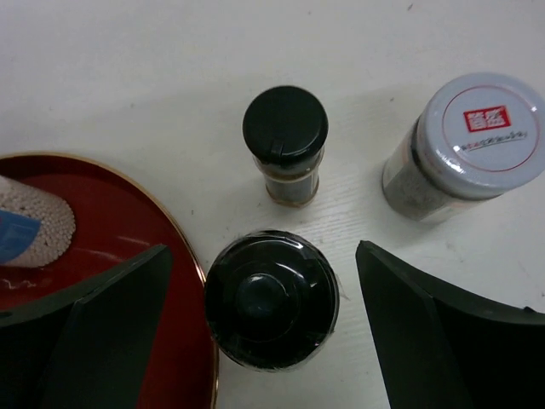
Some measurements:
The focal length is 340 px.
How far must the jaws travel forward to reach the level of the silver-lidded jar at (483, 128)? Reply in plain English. Approximately 4.9 centimetres.
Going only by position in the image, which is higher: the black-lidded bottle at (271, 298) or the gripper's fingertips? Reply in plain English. In the image, the gripper's fingertips appear higher than the black-lidded bottle at (271, 298).
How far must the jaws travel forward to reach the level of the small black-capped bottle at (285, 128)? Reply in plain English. Approximately 4.7 centimetres.
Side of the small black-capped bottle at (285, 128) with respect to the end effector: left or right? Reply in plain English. For the small black-capped bottle at (285, 128), it's right.
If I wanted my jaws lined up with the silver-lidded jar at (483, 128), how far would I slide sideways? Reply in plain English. I'd say 10.5 centimetres to the right.
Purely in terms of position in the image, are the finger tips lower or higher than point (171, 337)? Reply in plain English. The finger tips are higher in the image.
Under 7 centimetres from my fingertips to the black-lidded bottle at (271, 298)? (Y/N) Y
